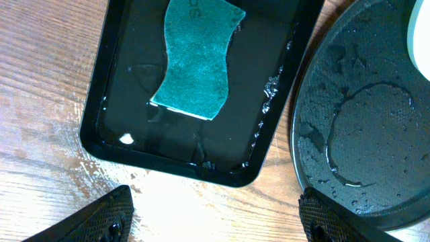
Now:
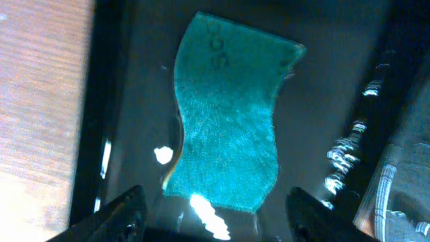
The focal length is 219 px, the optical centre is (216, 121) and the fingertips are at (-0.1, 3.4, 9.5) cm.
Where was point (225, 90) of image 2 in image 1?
[197, 32]
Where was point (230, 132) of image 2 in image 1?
[199, 62]
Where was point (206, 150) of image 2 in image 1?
[182, 73]
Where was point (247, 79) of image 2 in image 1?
[211, 27]
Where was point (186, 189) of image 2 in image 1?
[168, 99]
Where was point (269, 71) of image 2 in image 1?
[225, 24]
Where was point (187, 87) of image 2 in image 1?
[172, 29]
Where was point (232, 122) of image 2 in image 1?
[201, 54]
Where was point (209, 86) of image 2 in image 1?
[187, 29]
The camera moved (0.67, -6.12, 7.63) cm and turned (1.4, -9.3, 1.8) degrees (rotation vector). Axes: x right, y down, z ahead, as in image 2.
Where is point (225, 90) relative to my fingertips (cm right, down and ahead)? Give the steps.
In image 1: (197, 32)
Lens distortion: small
With the camera's turn undone = (197, 32) rotated by (-1.4, 9.3, -1.8) degrees = (230, 38)
Disparity in y = 38 - 90 = -52 px
Pixels from centre = 38 - 121 = -83 px
Depth = (focal length * move down - pixels from centre * move ahead) / disparity = (219 * (-6.12) - (-83) * 7.63) / (-52) = (-1340.28 - (-633.29)) / (-52) = -706.99 / (-52) = 13.6 cm
Right of the camera = (x - centre x) * depth / focal length = (225 - 216) * 13.6 / 219 = 0.6 cm
Down from the camera = (y - centre y) * depth / focal length = (90 - 121) * 13.6 / 219 = -1.9 cm
From the fingertips = (right, down, depth) - fingertips = (0.6, -1.9, 13.6) - (-0.1, 3.4, 9.5) = (0.7, -5.3, 4.1) cm
If I closed now, would that point be between the fingertips? no
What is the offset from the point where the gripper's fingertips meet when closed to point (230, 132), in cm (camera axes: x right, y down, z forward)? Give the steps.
In image 1: (199, 62)
Lens distortion: small
With the camera's turn undone = (199, 62) rotated by (-1.4, 9.3, -1.8) degrees = (233, 68)
Disparity in y = 68 - 132 = -64 px
Pixels from centre = 68 - 121 = -53 px
Depth = (focal length * move down - pixels from centre * move ahead) / disparity = (219 * (-6.12) - (-53) * 7.63) / (-64) = (-1340.28 - (-404.39)) / (-64) = -935.89 / (-64) = 14.6 cm
Right of the camera = (x - centre x) * depth / focal length = (230 - 216) * 14.6 / 219 = 0.9 cm
Down from the camera = (y - centre y) * depth / focal length = (132 - 121) * 14.6 / 219 = 0.7 cm
From the fingertips = (right, down, depth) - fingertips = (0.9, 0.7, 14.6) - (-0.1, 3.4, 9.5) = (1.0, -2.7, 5.1) cm
If I closed now, would that point be between the fingertips? no
